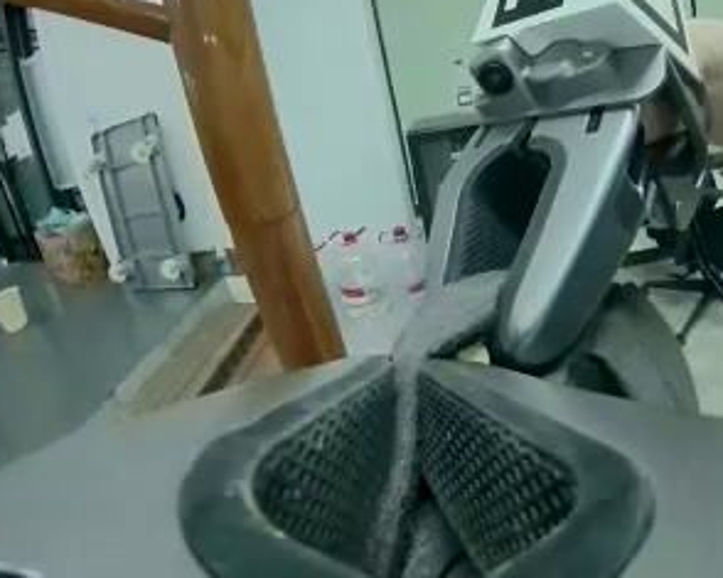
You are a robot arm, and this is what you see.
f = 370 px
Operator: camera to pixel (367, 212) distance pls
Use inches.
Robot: 78.3 inches
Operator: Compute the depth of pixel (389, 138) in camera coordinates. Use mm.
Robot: 1746 millimeters
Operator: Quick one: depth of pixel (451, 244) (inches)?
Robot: 6.3 inches
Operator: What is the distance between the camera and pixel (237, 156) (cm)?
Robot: 12.8 centimeters
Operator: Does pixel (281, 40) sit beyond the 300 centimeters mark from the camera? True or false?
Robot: False
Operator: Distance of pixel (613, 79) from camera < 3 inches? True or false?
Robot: False
